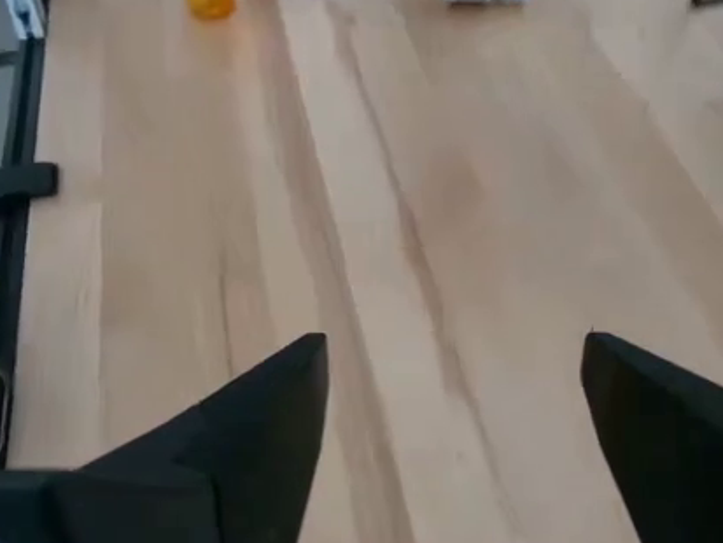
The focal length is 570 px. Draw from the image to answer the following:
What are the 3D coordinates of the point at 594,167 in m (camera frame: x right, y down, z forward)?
(0.155, -0.069, 0.367)

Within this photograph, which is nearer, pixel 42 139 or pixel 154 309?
pixel 154 309

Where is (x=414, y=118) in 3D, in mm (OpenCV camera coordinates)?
(38, -108, 396)

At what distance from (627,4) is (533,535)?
41.9 cm

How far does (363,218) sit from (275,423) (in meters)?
0.284

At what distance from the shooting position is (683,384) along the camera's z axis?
0.255 feet

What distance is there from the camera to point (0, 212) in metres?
0.372

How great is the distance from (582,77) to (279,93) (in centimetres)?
22.4

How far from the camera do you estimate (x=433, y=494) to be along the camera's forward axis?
10.70 inches

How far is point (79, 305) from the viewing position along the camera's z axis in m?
0.333

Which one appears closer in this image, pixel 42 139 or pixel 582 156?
pixel 582 156

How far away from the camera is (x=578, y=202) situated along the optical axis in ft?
1.160

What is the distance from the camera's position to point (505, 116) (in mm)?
393

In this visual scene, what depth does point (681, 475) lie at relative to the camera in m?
0.073

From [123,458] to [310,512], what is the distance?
0.227m

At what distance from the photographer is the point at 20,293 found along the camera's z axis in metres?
0.339

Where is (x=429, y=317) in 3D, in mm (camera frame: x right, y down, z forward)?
(39, 26, 319)

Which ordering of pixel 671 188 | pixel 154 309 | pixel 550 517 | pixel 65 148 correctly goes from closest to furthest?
pixel 550 517
pixel 154 309
pixel 671 188
pixel 65 148

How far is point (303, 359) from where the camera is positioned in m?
0.092

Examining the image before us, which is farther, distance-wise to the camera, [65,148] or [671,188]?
[65,148]

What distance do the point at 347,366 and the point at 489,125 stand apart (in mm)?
199

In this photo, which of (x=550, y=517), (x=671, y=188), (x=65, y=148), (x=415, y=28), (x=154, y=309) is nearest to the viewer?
(x=550, y=517)

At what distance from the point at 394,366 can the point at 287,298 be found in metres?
0.073
